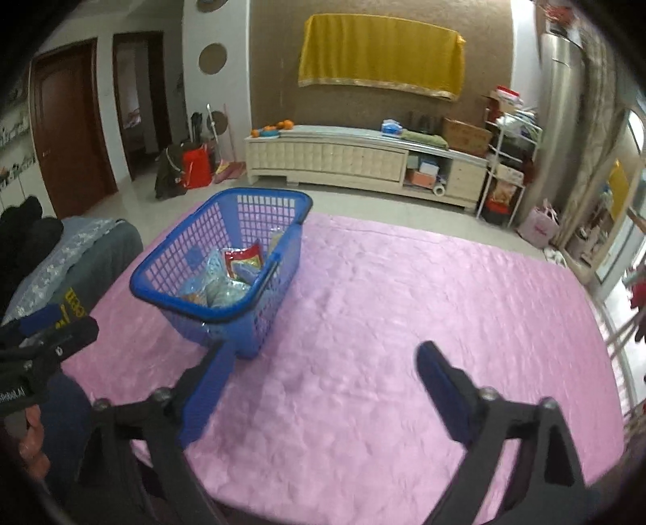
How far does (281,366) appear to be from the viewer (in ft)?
0.988

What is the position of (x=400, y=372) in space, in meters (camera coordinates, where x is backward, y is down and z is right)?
(-0.296, 0.129, 0.099)

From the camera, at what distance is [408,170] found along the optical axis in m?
1.515

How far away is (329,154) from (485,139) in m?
1.080

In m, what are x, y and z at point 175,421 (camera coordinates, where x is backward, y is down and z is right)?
(-0.060, 0.049, -0.049)

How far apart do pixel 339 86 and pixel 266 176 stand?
35.62 inches

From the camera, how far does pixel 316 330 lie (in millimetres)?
345

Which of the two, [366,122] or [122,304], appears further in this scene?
[366,122]

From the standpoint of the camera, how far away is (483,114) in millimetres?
1273

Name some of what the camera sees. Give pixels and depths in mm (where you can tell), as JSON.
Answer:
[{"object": "snack packets", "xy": [227, 278]}, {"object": "black handle", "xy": [270, 274], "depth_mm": 248}]

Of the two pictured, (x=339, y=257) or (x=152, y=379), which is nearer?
(x=152, y=379)

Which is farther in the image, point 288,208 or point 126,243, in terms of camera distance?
point 126,243

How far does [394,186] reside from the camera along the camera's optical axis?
154.8 centimetres

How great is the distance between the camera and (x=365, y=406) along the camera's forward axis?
0.263 m

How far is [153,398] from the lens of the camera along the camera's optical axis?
0.207 feet

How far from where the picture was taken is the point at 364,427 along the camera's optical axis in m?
0.244

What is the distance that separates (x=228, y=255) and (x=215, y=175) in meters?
1.742

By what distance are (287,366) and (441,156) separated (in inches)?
64.81
